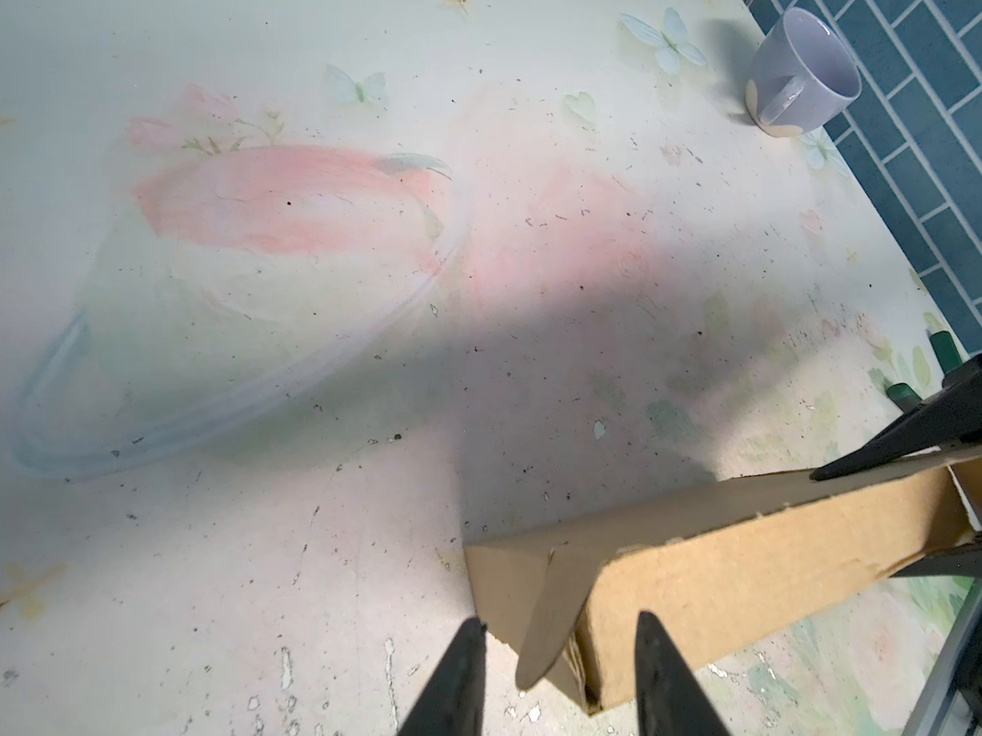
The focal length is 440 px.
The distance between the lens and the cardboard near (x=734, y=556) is 5.8 in.
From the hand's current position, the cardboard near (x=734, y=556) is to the right.
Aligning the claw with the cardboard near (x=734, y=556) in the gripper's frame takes 2.4 in right and 1.1 in down.
